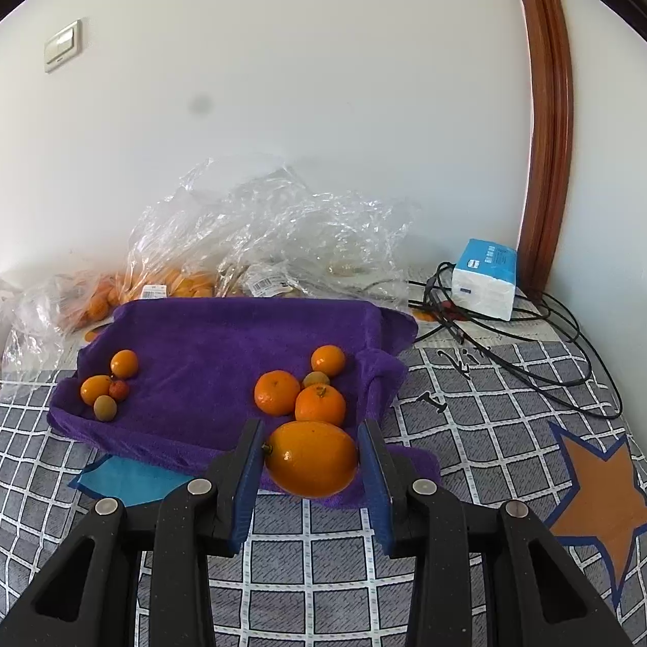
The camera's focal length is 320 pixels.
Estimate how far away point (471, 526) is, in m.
0.06
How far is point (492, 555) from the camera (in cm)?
5.7
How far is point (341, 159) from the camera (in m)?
0.40
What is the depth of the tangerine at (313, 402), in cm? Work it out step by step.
Physical size ≈ 4.0 cm
Edge pixels: (296, 400), (345, 407)
Size in pixels = √((345 - 296)² + (407 - 400)²) = 49 px
Depth = focal length × physical size / size in pixels = 320 × 4.0 / 49 = 26.1 cm
